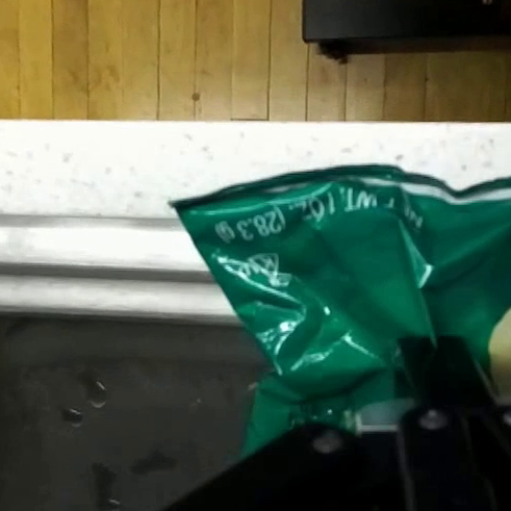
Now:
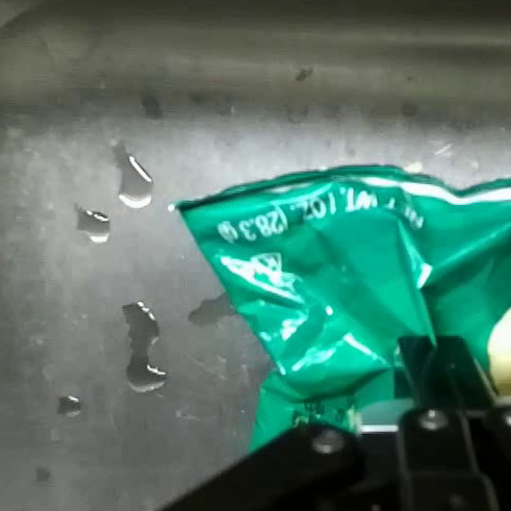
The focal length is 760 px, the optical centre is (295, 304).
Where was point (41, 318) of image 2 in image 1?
[41, 474]
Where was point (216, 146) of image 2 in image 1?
[143, 373]
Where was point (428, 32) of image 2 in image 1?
hidden
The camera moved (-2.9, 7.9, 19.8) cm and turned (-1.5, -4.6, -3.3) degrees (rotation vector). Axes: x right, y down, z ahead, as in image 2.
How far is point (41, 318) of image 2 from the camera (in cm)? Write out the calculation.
Match in image 1: (41, 474)
Lens distortion: small
Corrected for the turn = (41, 474) rotated by (1.5, 4.6, 3.3) degrees = (100, 437)
Parallax in y = 437 - 318 = 119 px
Pixels from centre = 437 - 304 = 133 px
Depth = (focal length · move down - pixels from centre · move ahead) / parallax = (760 · 7.9 - 133 · 19.8) / 119 = (6004 - 2633.4) / 119 = 3370.6 / 119 = 28.3 cm
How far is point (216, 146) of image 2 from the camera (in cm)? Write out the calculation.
Match in image 1: (143, 373)
Lens distortion: small
Corrected for the turn = (143, 373) rotated by (1.5, 4.6, 3.3) degrees = (203, 345)
Parallax in y = 345 - 146 = 199 px
Pixels from centre = 345 - 304 = 41 px
Depth = (focal length · move down - pixels from centre · move ahead) / parallax = (760 · 7.9 - 41 · 19.8) / 199 = (6004 - 811.8) / 199 = 5192.2 / 199 = 26.1 cm
